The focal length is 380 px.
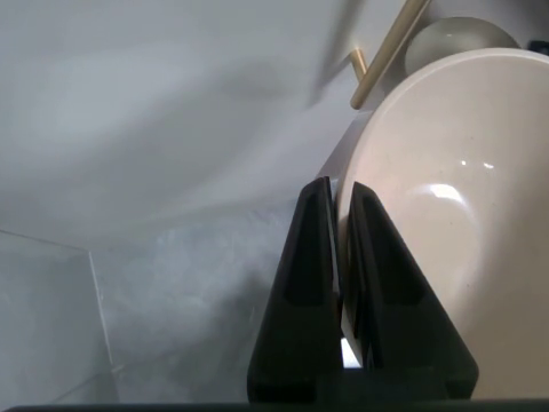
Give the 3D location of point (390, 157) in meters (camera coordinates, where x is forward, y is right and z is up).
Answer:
(0.157, 0.050, 0.021)

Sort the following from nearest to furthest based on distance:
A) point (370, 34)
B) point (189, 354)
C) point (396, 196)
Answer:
point (396, 196) < point (370, 34) < point (189, 354)

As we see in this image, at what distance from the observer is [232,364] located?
30.37 inches

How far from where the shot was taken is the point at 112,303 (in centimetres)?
76.6

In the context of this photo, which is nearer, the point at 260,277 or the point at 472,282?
the point at 472,282

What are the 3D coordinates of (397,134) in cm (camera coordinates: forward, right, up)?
(15.1, 5.1, 2.9)

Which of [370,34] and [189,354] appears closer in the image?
[370,34]

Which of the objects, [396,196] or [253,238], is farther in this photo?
[253,238]

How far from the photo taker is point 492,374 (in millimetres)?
154

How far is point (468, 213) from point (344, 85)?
0.180 m

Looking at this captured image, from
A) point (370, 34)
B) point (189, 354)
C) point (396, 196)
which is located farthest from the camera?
point (189, 354)

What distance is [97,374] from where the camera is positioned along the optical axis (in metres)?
0.680

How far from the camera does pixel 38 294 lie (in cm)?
56.3

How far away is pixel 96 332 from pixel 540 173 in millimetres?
761

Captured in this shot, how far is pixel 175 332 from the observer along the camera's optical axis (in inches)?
30.44

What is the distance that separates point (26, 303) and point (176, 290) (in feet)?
0.959

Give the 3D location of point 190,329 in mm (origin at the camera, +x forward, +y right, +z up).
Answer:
(777, -169, -250)

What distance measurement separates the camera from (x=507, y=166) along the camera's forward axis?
17.0 centimetres

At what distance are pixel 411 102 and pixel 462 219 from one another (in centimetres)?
7.3

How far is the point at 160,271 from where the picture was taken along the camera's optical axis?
789 millimetres

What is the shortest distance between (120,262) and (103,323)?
119mm

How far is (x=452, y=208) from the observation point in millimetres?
178

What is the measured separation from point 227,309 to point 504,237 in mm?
681
